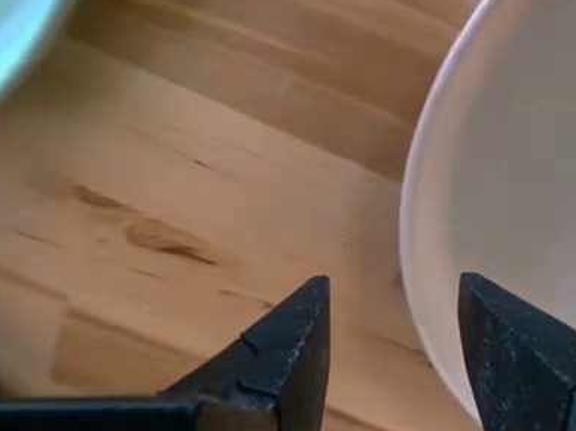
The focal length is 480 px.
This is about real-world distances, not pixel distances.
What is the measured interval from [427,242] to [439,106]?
4.1cm

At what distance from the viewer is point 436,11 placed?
119 mm

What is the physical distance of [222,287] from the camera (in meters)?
0.167

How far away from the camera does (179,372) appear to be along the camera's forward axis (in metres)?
0.185

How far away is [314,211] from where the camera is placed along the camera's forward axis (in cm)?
14.8

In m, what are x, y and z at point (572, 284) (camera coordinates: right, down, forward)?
(0.086, 0.021, 0.137)

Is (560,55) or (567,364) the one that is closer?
(567,364)

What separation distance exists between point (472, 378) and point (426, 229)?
0.192ft

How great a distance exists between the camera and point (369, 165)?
0.139m

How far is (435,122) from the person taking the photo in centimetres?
12.9

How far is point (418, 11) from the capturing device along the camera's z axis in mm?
120

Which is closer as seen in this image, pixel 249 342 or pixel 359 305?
pixel 249 342

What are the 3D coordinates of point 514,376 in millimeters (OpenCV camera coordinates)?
(35, 25, 72)

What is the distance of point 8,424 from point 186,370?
0.154m

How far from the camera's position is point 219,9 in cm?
13.3

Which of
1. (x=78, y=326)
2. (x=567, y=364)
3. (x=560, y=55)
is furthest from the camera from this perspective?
(x=78, y=326)

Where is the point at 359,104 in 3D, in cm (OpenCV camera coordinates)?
(2.0, -3.1, 13.3)

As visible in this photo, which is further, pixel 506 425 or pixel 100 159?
pixel 100 159

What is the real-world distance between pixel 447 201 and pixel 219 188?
69 millimetres

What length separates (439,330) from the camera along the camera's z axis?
14.9 centimetres

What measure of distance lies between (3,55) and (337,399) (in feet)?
0.479

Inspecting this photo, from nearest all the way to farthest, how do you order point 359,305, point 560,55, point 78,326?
point 560,55 < point 359,305 < point 78,326
